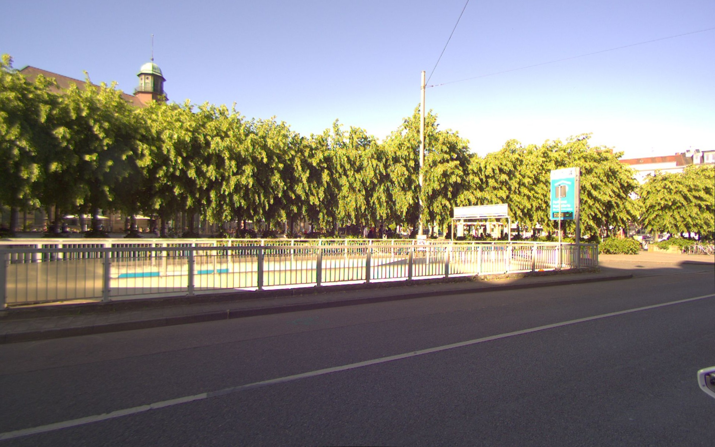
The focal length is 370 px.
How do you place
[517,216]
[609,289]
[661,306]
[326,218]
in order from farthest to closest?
1. [517,216]
2. [326,218]
3. [609,289]
4. [661,306]

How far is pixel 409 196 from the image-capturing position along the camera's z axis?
69.1ft

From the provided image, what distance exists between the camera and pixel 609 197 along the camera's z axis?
83.7 ft

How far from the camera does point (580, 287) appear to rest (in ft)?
34.1

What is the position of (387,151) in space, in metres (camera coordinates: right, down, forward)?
(1.60, -4.17, 21.22)

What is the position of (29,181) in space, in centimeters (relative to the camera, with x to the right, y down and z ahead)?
(-1260, -163, 1398)

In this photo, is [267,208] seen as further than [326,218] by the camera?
No

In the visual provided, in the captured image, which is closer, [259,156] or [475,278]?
[475,278]

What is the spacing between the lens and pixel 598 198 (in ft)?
80.5

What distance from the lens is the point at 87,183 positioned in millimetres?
15476

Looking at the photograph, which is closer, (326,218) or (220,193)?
(220,193)

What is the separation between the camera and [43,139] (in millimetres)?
14265

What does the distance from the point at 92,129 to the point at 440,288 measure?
15.4 metres

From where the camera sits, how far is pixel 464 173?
2336cm

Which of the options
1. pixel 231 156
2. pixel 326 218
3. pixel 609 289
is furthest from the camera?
pixel 326 218

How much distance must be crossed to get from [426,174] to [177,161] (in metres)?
13.3

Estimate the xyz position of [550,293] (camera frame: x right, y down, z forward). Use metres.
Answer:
(4.77, 1.62, 9.18)

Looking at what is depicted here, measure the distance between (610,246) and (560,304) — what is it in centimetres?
2349

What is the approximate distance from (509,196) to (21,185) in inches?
958

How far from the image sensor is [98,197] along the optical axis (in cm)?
1559

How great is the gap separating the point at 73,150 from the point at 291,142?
9.57m

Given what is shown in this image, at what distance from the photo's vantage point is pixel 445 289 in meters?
9.41

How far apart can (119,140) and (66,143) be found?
72.5 inches
